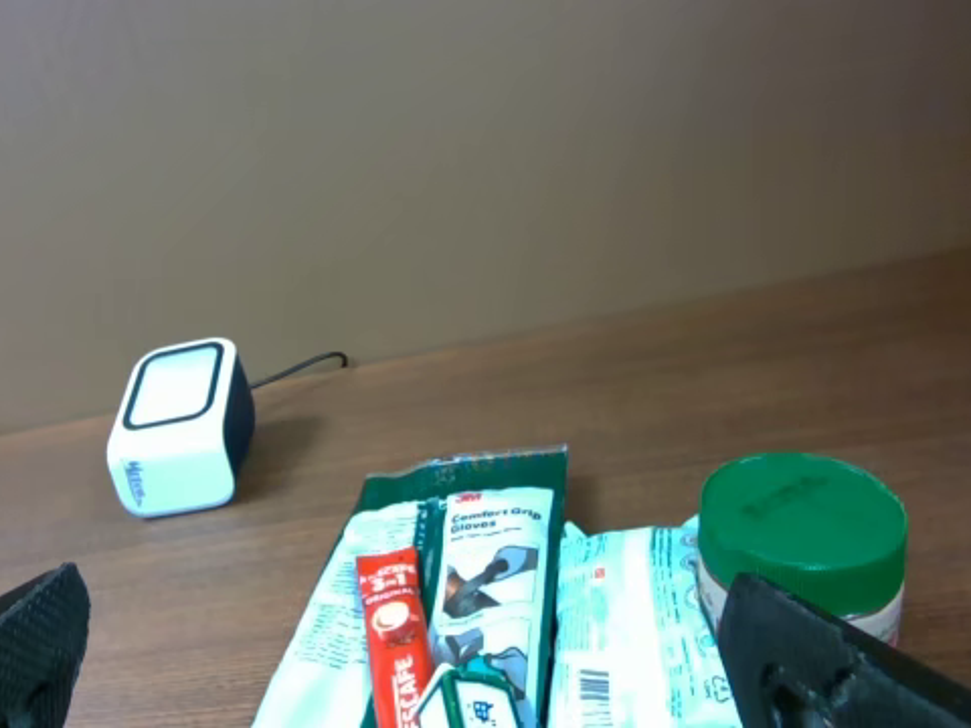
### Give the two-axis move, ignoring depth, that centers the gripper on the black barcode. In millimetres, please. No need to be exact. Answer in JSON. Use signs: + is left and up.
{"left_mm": -75, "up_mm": -151}

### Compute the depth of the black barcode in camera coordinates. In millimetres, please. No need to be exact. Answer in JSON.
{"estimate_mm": 260}

